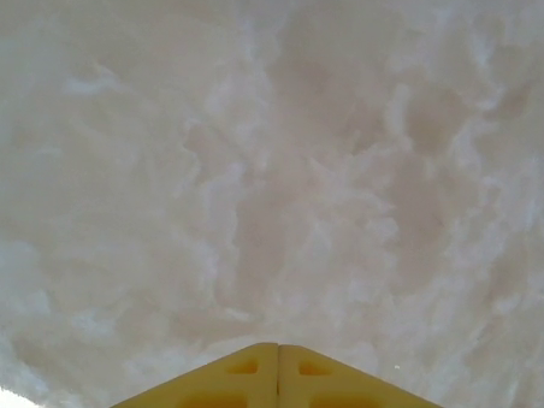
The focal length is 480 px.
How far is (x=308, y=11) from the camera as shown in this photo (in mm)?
188

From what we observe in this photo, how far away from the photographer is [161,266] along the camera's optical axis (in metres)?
0.196

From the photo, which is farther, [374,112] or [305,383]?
[374,112]

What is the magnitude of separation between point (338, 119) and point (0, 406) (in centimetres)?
18.0

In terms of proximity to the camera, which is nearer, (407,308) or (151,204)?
(151,204)

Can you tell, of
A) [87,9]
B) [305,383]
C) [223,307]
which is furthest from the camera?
[223,307]

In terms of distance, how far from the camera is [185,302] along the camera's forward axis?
0.206 m

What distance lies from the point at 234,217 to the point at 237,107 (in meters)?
0.047

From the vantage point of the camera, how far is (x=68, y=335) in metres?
0.187

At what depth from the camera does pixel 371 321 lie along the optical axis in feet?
0.859

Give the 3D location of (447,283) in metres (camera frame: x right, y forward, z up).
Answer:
(0.104, 0.280, -0.047)

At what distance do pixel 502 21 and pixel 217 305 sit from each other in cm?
19.8

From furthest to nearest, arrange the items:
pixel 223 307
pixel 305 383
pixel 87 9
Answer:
pixel 223 307, pixel 87 9, pixel 305 383

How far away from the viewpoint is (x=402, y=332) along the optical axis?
0.276 metres

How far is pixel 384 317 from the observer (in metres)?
0.265

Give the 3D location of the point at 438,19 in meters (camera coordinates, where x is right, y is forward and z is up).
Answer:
(0.078, 0.217, 0.086)

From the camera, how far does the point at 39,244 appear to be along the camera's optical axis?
0.172 meters

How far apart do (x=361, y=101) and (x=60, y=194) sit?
13.1cm

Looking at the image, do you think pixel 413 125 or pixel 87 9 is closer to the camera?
pixel 87 9

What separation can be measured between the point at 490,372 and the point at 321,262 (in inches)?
7.34

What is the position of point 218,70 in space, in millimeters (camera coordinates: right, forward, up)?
(-20, 180, 51)

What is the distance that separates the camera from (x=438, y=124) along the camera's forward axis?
0.237 meters
